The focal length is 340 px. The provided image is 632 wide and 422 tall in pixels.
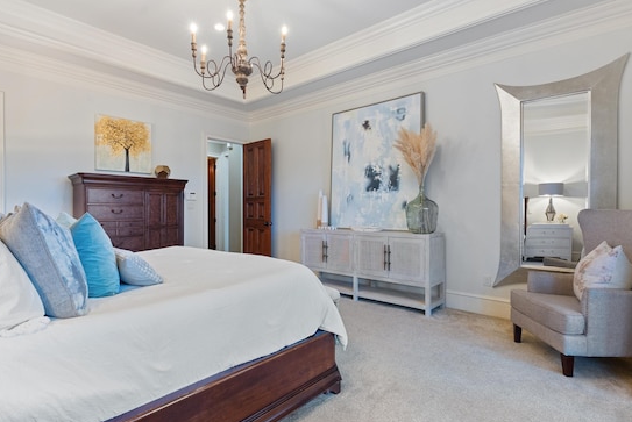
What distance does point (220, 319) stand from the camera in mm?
1410

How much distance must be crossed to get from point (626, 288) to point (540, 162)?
132cm

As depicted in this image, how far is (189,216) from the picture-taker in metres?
4.75

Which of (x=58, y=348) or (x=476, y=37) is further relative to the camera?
(x=476, y=37)

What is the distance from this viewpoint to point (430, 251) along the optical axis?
338 cm

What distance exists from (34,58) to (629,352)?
5530 millimetres

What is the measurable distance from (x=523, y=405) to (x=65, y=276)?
2.28 metres

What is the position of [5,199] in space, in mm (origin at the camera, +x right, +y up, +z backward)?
(-3089, 115, -3198)

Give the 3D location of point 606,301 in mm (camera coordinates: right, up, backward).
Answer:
(1786, -559, -2182)

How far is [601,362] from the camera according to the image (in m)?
2.44

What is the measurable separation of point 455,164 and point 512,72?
987 millimetres

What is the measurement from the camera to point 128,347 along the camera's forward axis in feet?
3.67

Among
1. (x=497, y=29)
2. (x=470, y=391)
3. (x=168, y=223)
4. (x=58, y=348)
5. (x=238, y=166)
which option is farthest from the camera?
(x=238, y=166)

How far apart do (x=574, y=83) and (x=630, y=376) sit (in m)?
2.31

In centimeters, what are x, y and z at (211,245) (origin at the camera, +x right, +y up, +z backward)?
(-220, -73, -696)

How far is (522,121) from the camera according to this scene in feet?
10.8

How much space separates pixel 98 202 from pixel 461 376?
365 centimetres

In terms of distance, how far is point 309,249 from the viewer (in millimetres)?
4334

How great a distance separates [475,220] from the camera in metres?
3.54

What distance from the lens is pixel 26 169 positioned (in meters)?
3.36

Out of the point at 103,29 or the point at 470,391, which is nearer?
the point at 470,391

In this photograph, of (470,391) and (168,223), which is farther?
(168,223)

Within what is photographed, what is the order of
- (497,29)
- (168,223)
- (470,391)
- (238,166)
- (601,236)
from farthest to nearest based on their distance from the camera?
(238,166), (168,223), (497,29), (601,236), (470,391)
